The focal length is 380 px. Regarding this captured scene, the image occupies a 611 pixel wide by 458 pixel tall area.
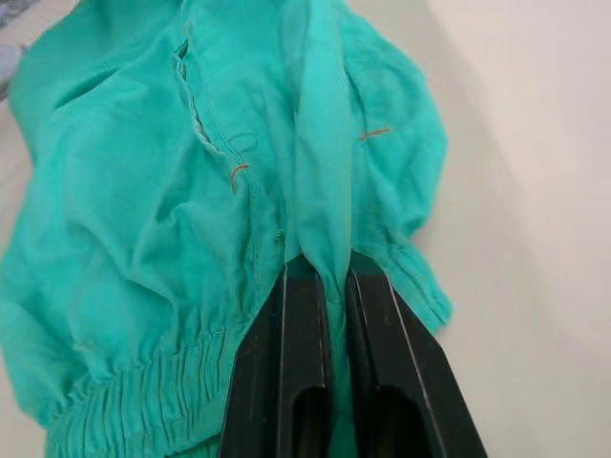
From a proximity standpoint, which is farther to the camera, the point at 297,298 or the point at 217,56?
the point at 217,56

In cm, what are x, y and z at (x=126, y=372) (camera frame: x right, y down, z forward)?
(-5.5, 4.6, 11.6)

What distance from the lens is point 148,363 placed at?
0.375 ft

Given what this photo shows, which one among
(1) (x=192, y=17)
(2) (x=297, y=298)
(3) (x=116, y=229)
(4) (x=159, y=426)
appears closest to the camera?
(2) (x=297, y=298)

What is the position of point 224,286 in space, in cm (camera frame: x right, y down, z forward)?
(-2.4, 1.9, 11.5)

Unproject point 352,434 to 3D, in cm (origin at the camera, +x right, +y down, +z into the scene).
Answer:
(0.9, 3.8, 6.7)

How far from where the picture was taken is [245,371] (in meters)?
0.062

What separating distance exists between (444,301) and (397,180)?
39mm

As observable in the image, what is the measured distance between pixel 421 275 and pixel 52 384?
0.407ft

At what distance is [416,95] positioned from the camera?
132 millimetres

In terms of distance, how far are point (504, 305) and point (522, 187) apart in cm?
4.3

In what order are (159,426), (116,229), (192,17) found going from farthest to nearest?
(192,17) → (116,229) → (159,426)

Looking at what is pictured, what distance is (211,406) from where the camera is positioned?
97 mm

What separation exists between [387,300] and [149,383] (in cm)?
8.0

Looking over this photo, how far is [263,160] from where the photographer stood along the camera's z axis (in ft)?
0.447

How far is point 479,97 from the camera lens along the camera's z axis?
148 mm

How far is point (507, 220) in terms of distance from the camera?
119 millimetres

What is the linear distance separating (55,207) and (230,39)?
0.119 meters

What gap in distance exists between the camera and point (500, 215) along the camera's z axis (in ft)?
0.395

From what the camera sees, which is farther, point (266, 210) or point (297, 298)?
point (266, 210)

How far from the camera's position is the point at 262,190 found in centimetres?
12.8

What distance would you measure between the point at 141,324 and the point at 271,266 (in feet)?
0.165

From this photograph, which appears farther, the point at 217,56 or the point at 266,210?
the point at 217,56
